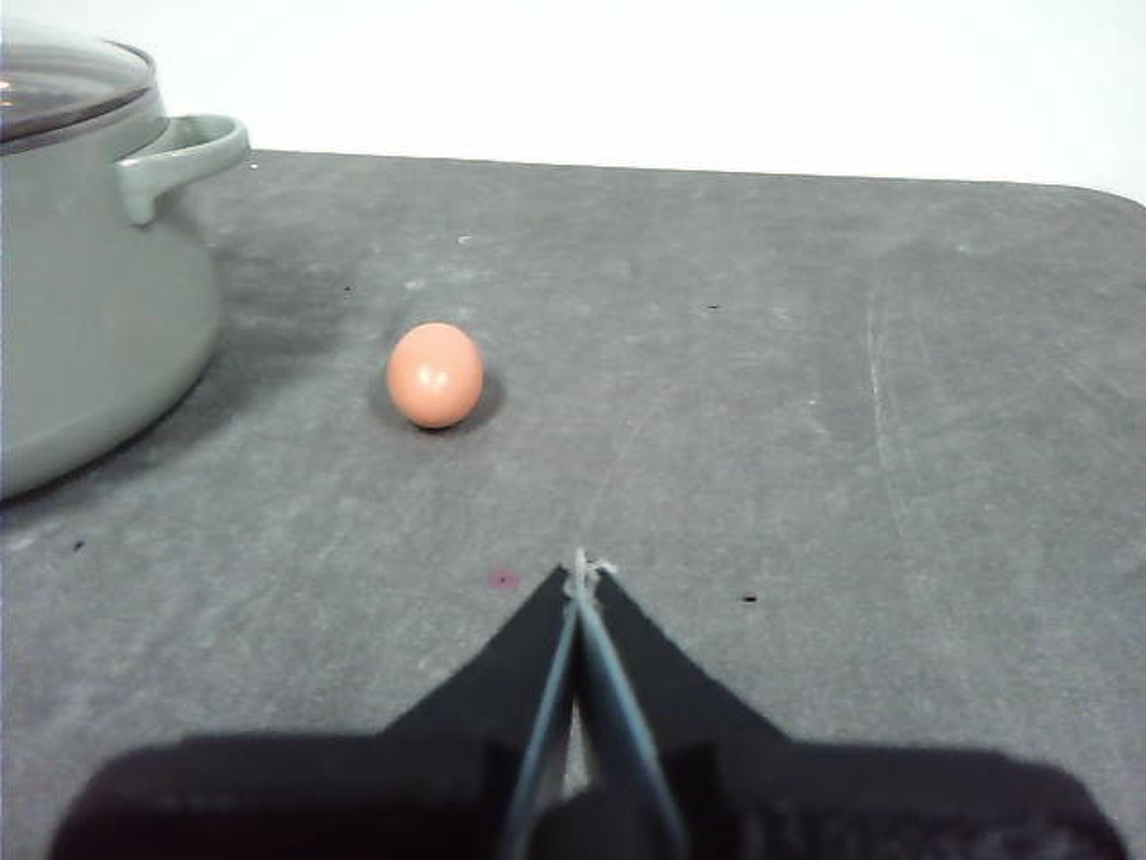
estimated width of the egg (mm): 43
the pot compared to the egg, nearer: pot
